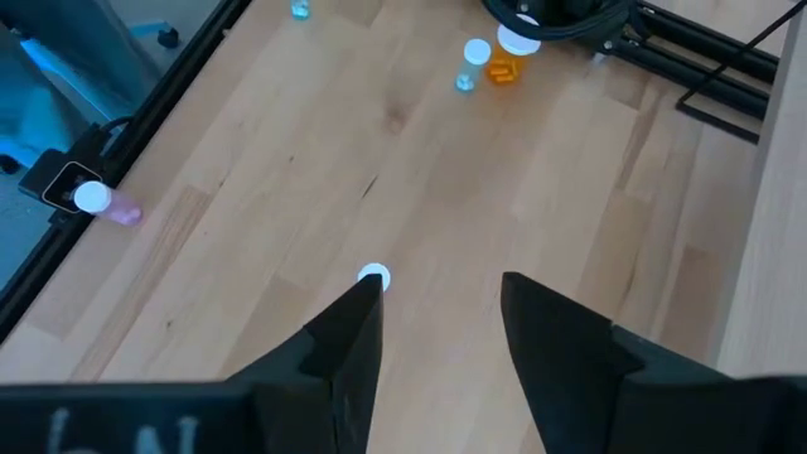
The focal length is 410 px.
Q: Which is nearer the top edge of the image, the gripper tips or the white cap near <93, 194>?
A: the white cap near <93, 194>
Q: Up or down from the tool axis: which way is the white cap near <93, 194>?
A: down
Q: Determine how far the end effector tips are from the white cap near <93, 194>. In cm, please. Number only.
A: 37.3
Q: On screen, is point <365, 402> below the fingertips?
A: yes
